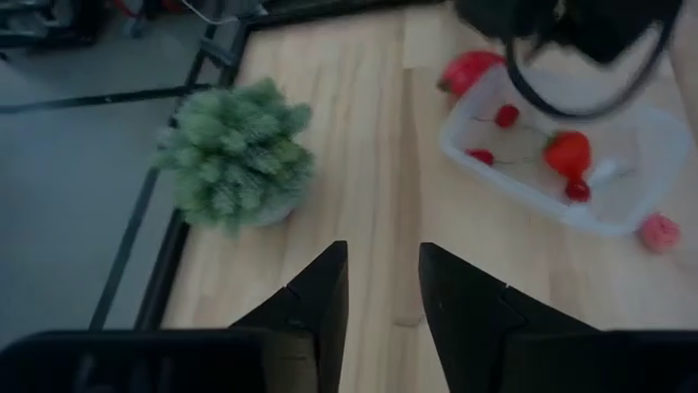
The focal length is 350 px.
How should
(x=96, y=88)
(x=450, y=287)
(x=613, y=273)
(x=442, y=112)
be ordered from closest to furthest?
(x=450, y=287)
(x=613, y=273)
(x=442, y=112)
(x=96, y=88)

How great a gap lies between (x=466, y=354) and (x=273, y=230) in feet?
1.119

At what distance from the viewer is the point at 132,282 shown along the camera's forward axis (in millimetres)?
1450

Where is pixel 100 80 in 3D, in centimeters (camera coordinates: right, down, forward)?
(-158.7, -75.8, 220.9)

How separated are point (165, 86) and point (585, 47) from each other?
2208mm

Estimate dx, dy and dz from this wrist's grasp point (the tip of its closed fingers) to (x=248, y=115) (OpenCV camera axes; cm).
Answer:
(-10.0, -9.3, 19.6)

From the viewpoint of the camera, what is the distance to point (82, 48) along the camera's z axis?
2438 mm

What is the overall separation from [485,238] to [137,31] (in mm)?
2809

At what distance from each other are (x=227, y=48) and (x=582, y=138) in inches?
19.29

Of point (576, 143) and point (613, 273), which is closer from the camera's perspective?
point (613, 273)

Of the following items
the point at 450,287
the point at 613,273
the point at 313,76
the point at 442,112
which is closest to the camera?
the point at 450,287

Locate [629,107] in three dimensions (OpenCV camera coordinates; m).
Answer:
(0.282, -0.094, 0.354)

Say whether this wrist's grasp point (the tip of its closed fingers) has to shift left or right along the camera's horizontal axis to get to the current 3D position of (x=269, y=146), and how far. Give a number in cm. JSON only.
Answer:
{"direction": "left", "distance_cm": 8.2}

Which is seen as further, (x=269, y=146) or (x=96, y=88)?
(x=96, y=88)

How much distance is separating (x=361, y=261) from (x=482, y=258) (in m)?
0.115

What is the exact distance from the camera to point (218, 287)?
0.383m

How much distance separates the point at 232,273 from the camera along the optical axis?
387mm

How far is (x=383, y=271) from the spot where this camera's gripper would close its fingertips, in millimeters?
242

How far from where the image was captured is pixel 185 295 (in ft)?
1.278

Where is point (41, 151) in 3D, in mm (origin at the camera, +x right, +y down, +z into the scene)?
(-1795, -284, 2023)

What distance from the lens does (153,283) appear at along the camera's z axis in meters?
0.386

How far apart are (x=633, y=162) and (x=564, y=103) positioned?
89 millimetres

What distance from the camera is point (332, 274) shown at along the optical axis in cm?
8.1

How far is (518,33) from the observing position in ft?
0.831

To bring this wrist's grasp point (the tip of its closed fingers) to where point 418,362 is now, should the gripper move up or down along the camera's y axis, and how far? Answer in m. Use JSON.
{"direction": "down", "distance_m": 0.121}

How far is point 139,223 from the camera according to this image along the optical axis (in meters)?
1.590
